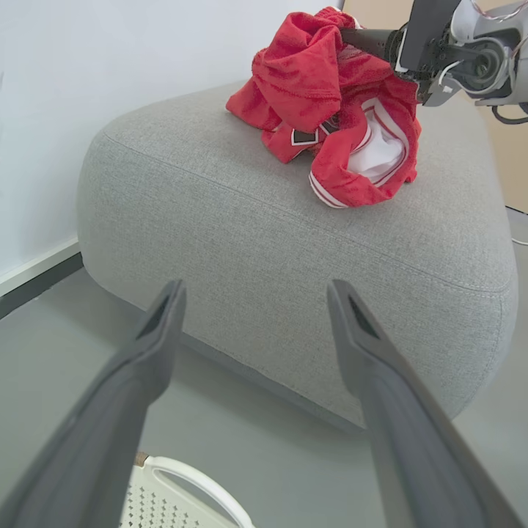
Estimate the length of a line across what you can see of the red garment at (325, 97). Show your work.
Physical size ≈ 19.5 cm
Edges: (270, 44), (411, 180)
Size in the image = √((411 − 270)² + (180 − 44)²) = 196 px
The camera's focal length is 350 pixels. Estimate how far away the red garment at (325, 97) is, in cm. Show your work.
Depth = focal length × physical size / size in the image = 350 × 19.5 / 196 = 34.8 cm
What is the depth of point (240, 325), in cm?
41.8
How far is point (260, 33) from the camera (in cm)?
84.5
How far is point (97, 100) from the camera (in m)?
0.539
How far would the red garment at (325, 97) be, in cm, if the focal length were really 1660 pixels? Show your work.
Depth = focal length × physical size / size in the image = 1660 × 19.5 / 196 = 165.2 cm
